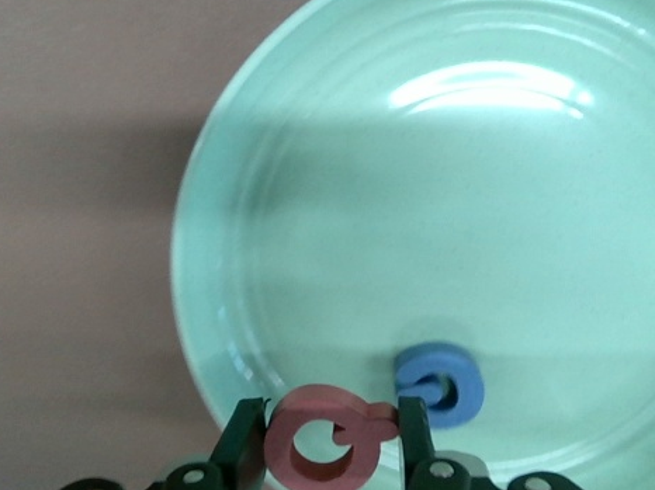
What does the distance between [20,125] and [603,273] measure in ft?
0.662

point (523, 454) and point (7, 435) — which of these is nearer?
point (523, 454)

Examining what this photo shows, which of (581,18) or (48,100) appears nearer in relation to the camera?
(581,18)

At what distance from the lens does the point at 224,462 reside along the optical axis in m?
0.126

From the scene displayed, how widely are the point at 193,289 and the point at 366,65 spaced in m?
0.088

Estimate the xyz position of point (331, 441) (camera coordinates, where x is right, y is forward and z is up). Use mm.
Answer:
(1, 178, -64)

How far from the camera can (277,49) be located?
0.493 ft

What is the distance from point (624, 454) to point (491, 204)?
10.1 centimetres

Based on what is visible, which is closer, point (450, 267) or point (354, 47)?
point (354, 47)

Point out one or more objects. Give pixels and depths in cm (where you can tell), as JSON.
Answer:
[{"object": "red round letter", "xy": [325, 442]}, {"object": "blue round letter", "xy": [437, 383], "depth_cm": 18.7}]

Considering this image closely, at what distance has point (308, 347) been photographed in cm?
19.3

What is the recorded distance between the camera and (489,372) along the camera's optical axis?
0.190 meters

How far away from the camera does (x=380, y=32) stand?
15.9 centimetres

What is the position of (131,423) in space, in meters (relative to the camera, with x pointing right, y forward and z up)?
(-0.075, 0.216, -0.068)

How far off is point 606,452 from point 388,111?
0.141 meters

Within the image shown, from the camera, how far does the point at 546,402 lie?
0.624 feet

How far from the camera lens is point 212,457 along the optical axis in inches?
5.08

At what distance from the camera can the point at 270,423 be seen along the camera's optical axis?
14.9 centimetres
